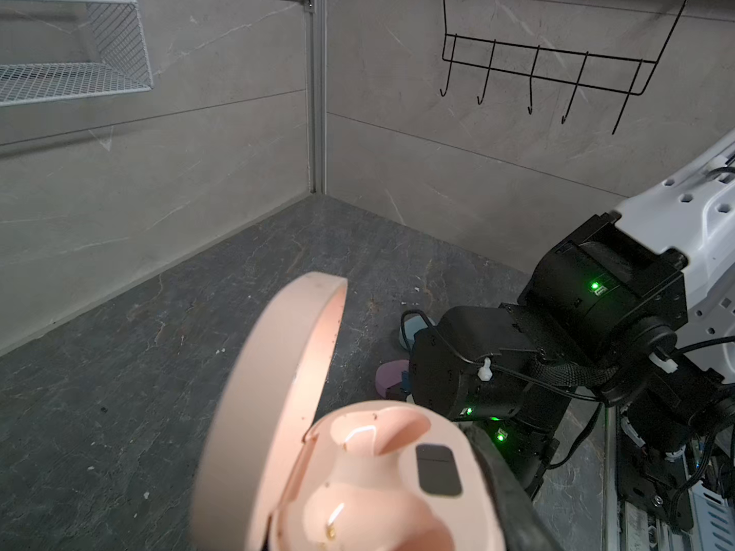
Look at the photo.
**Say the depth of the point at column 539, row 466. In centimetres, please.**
The distance between the lens and the point at column 539, row 466 is 25.0 cm.

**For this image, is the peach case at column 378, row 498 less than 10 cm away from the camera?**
yes

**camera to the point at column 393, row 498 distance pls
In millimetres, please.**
The point at column 393, row 498 is at a depth of 67 mm.

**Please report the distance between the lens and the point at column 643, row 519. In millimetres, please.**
The z-distance from the camera to the point at column 643, row 519 is 363 mm.

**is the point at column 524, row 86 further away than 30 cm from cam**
yes

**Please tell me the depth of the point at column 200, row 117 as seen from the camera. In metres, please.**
The camera sees the point at column 200, row 117 at a depth of 0.615 m.

